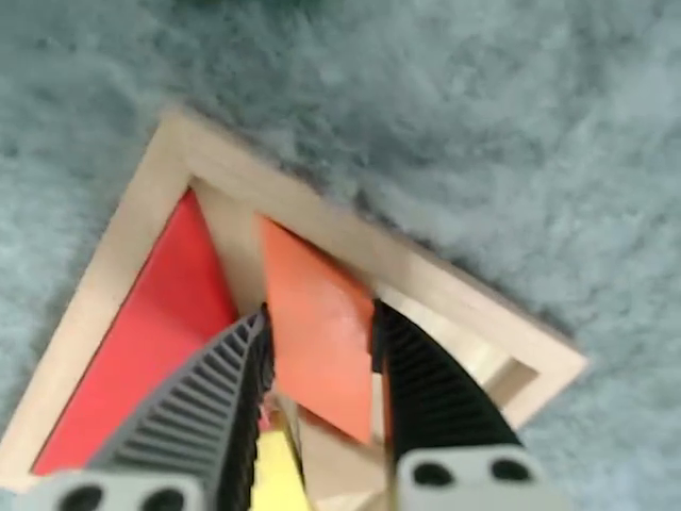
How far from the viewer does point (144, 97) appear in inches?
3.70

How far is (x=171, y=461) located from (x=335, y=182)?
63 mm

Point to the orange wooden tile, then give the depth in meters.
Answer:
(320, 363), 0.120 meters

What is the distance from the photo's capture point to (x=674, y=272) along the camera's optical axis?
0.414ft

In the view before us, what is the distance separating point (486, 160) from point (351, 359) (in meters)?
0.057

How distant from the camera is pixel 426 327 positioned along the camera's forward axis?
12.9cm

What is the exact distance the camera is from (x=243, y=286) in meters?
0.117

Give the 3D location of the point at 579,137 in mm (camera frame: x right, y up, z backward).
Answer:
(52, 26, -105)

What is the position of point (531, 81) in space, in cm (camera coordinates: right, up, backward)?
(3.9, 3.6, -9.8)

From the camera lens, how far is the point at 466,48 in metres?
0.094

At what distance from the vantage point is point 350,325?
0.380 feet

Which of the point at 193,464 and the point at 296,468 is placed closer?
the point at 193,464

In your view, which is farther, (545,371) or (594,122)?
(545,371)

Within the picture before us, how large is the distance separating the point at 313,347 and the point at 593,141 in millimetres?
79

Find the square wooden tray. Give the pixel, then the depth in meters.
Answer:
[320,213], 0.104 meters

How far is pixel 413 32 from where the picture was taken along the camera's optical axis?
3.60 inches

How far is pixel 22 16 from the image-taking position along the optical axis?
0.279 feet

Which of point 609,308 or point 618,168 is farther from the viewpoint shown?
point 609,308
